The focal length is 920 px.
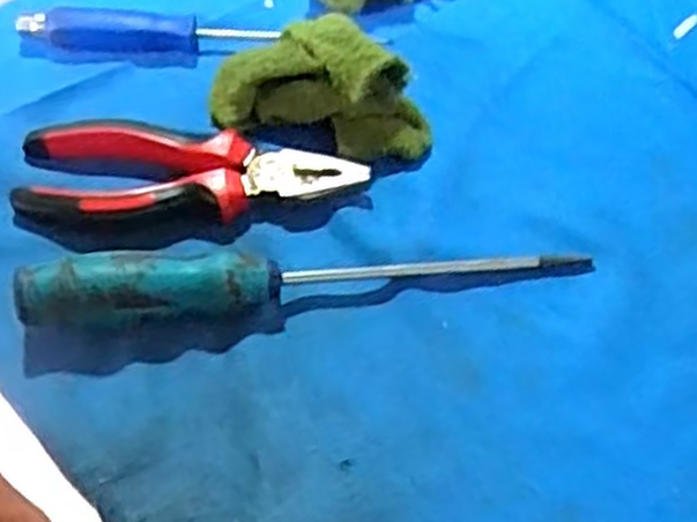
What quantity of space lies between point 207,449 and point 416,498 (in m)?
0.086

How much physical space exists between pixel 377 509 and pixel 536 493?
0.065 meters

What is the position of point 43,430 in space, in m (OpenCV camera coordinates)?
(-0.123, 0.068, 0.372)

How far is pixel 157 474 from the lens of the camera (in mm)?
365

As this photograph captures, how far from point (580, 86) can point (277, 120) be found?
16.6 cm

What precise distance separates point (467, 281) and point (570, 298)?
0.047 metres

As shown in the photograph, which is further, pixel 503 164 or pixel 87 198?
pixel 503 164

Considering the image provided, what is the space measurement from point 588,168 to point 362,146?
115 mm

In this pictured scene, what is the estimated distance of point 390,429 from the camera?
37.9 cm

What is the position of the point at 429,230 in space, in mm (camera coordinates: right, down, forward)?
(38, -14, 433)

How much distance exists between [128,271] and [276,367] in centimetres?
7.4

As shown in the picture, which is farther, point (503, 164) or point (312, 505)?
point (503, 164)

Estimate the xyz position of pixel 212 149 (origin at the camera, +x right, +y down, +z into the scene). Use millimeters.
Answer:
(-64, -52, 431)

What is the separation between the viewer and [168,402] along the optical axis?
38.0 cm

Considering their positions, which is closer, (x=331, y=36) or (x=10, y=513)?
(x=10, y=513)

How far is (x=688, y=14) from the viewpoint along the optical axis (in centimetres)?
52.4

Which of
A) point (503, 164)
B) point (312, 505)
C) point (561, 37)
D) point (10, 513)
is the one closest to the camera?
point (10, 513)

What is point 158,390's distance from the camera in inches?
15.07

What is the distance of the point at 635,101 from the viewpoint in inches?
19.20

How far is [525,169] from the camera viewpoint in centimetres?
46.0

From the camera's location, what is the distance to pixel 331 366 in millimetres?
393

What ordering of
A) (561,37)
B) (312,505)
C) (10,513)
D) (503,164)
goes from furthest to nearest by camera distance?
(561,37) > (503,164) > (312,505) > (10,513)

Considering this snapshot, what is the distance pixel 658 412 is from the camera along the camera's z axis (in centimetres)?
38.9
